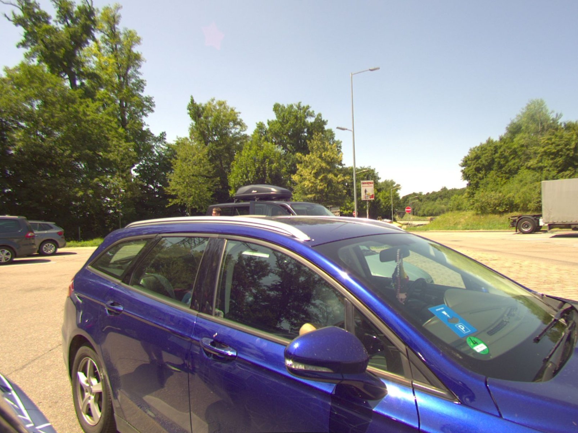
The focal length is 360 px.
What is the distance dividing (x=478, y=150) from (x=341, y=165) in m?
34.6

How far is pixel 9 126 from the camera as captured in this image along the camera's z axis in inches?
1005

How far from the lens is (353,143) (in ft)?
88.5

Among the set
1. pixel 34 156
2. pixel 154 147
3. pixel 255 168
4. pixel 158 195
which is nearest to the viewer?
pixel 34 156

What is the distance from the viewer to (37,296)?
738 cm

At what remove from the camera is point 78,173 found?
28503mm

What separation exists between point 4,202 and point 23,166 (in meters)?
2.65

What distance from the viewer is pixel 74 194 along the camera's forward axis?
81.7 ft

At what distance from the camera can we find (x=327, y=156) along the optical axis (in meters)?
24.3

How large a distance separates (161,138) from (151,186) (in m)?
5.63

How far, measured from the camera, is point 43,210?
87.9 ft

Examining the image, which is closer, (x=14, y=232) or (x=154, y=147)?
(x=14, y=232)

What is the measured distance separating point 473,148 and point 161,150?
41419 millimetres

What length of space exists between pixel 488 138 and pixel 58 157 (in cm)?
4830

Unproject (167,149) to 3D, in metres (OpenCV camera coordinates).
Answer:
(-16.18, -8.62, 48.51)

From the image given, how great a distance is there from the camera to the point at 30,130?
83.5 ft

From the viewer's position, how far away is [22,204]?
82.9 feet

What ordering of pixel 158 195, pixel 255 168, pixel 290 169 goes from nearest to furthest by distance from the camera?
pixel 255 168 < pixel 158 195 < pixel 290 169

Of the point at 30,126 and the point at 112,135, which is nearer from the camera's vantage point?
the point at 30,126

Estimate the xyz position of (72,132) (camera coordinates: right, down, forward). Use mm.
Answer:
(-17349, -6592, 29449)

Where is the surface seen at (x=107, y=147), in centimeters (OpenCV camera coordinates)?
(-1405, -519, 2837)

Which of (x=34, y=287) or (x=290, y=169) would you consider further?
(x=290, y=169)

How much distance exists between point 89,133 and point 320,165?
17.1 meters
